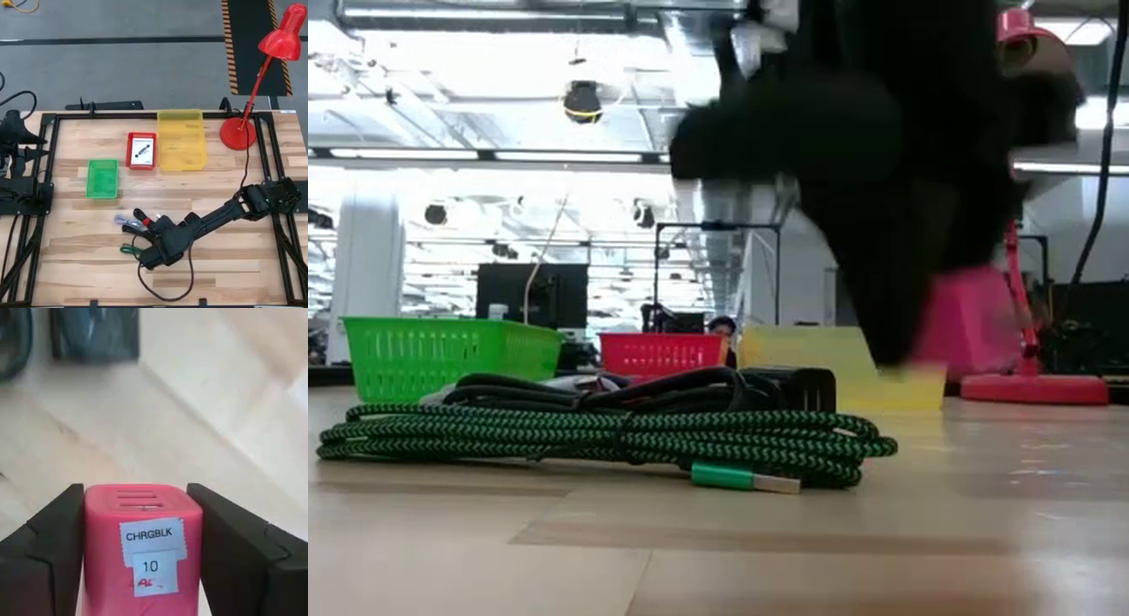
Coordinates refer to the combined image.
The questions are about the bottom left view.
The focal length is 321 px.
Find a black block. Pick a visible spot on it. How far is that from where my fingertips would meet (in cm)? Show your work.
Where the fingertips would meet: pixel (138, 495), depth ≈ 10.9 cm
Black block: pixel (94, 311), depth ≈ 10.4 cm
Ahead = object depth - fingertip depth = 10.4 - 10.9 = -0.5 cm
Right of the fingertips ≈ -1.5 cm
Down from the fingertips ≈ -6.1 cm
Straight-line distance = √(ahead² + right² + down²) = √((-0.5)² + (-1.5)² + (-6.1)²) = 6.3 cm
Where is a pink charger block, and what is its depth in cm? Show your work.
Position in the image: (136, 520)
Opposite edges: (84, 548), (201, 551)
Span in pixels = √((201 - 84)² + (551 - 548)²) = 117 px
True span ≈ 3.0 cm
Distance = focal length · true span / span in pixels = 321 · 3.0 / 117 = 8.2 cm
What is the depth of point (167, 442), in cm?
15.5
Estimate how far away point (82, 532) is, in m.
0.09
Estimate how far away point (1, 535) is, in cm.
13.9
